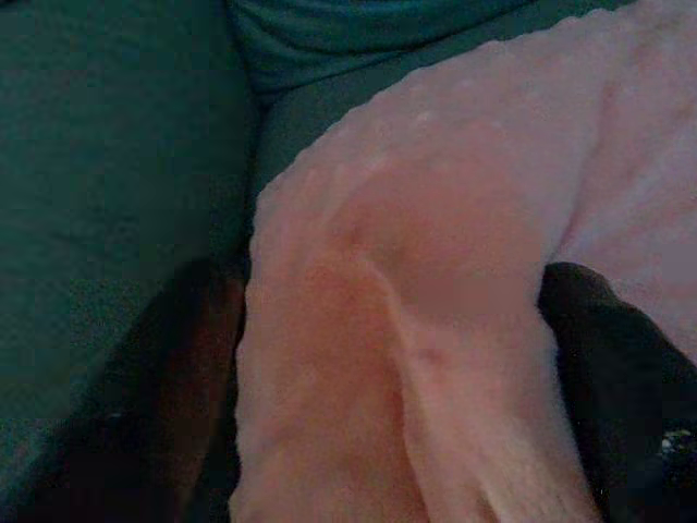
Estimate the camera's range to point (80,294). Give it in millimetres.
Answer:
168
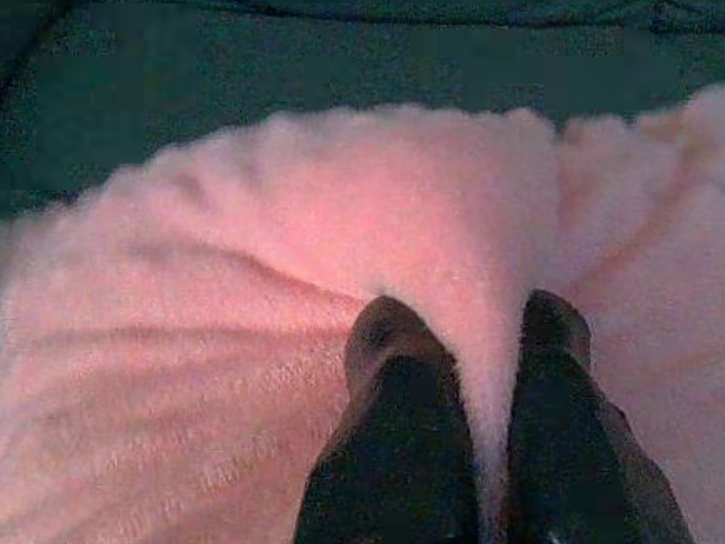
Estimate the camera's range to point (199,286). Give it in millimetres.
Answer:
129
